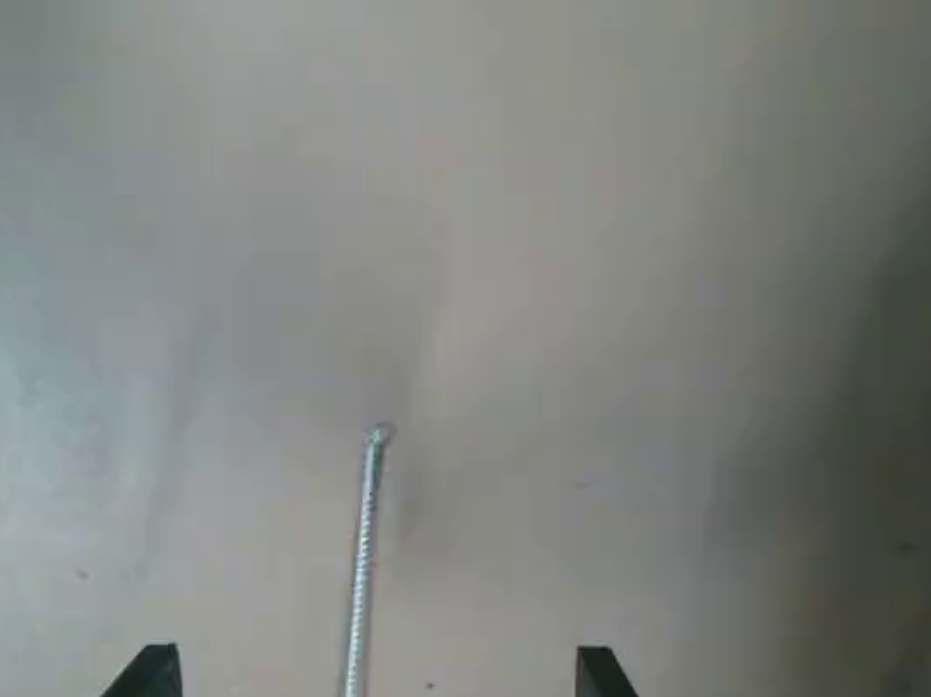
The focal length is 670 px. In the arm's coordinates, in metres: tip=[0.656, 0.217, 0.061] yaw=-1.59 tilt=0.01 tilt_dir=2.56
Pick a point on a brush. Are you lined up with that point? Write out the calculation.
Brush: at (361, 574)
Where the gripper would land: (394, 574)
Gap right in the picture ≈ -0.010 m
Gap up in the picture ≈ 0.000 m
Picture right, in the arm's axes = (cos(yaw), sin(yaw)) = (cos(-1.59), sin(-1.59)) = (-0.019, -1.000)
Picture up, in the arm's axes = (-sin(yaw), cos(yaw)) = (1.000, -0.019)
Move = gap right × picture right + gap up × picture up = -0.010 × (-0.019, -1.000) + 0.000 × (1.000, -0.019) = (0.000, 0.010) m
Target = tip + move = (0.656, 0.217) + (0.000, 0.010) = (0.656, 0.227) m
Length of the move = √(0.000² + 0.010²) = 0.010 m
Lined up (within 0.02 m)? 0.010 < 0.02, so yes
